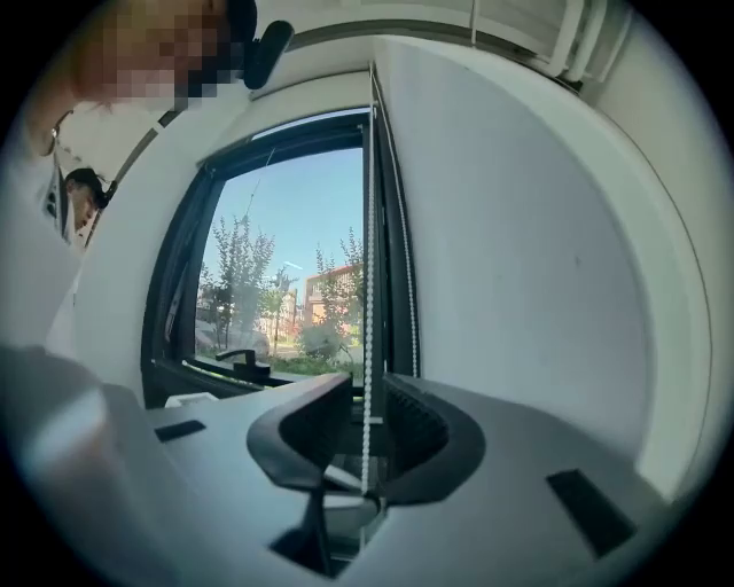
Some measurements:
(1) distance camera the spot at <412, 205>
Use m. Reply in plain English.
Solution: The camera is separated from the spot at <412, 205> by 0.279 m.
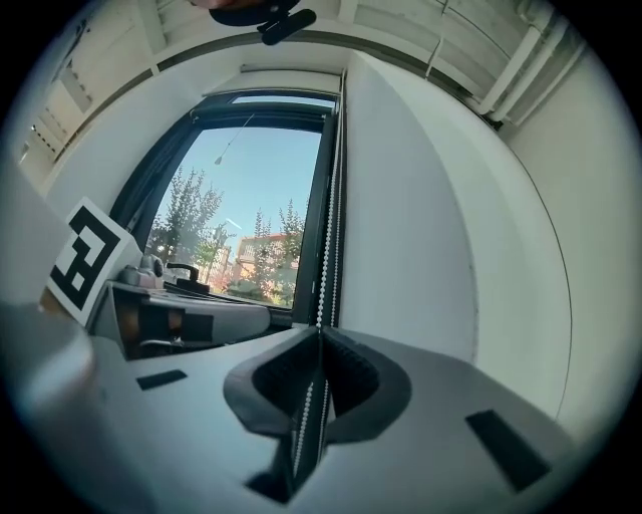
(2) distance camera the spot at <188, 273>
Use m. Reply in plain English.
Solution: The camera is separated from the spot at <188, 273> by 0.357 m.
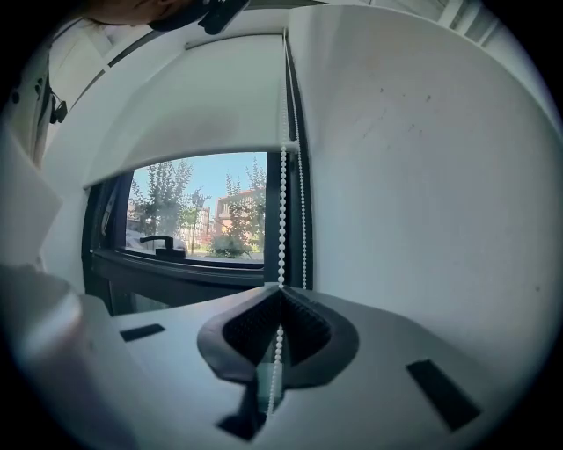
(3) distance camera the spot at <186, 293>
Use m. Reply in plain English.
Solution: The camera is separated from the spot at <186, 293> by 0.232 m.
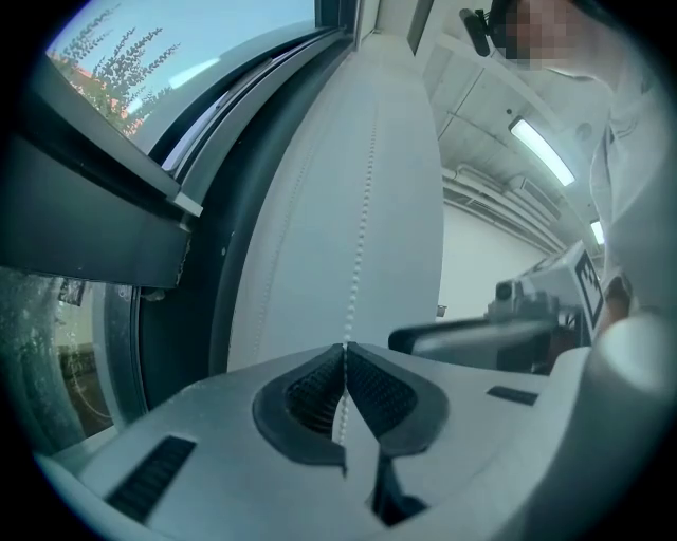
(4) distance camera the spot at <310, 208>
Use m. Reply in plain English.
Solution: The camera is separated from the spot at <310, 208> by 0.180 m.
